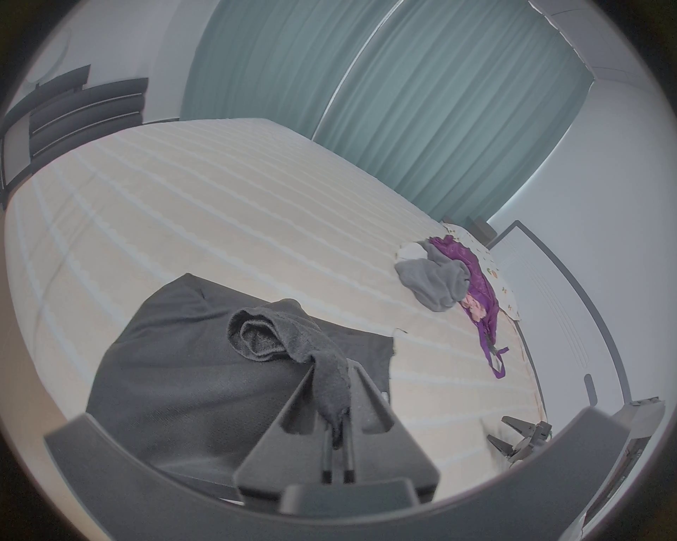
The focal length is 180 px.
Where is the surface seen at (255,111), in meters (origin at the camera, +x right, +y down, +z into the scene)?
(-0.722, -1.398, 1.191)

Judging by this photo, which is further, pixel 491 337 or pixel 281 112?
pixel 281 112

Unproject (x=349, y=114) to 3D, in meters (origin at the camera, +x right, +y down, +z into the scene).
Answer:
(0.089, -1.195, 1.127)

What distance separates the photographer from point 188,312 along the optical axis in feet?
0.524

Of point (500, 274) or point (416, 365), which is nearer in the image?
point (416, 365)

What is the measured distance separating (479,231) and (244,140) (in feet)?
5.873

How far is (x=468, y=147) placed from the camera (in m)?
1.067

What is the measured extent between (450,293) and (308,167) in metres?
0.666

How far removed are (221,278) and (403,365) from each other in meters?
0.318

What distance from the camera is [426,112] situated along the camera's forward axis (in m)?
0.991

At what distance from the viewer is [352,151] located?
51.73 inches

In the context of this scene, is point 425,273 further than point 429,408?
Yes

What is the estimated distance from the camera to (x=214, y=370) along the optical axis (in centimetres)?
14.0

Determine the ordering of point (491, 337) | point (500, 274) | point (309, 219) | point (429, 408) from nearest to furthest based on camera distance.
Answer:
1. point (429, 408)
2. point (309, 219)
3. point (491, 337)
4. point (500, 274)

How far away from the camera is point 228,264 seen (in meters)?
0.246

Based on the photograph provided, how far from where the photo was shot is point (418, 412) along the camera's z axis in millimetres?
232

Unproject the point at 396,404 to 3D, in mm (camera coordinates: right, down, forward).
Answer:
(87, 200, 229)

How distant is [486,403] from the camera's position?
12.17 inches

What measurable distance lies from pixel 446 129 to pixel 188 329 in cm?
173.6

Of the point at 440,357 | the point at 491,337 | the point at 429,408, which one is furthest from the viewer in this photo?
the point at 491,337

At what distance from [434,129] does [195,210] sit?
5.201 ft

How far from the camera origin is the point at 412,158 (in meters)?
1.245

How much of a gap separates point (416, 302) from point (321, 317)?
26.2 cm
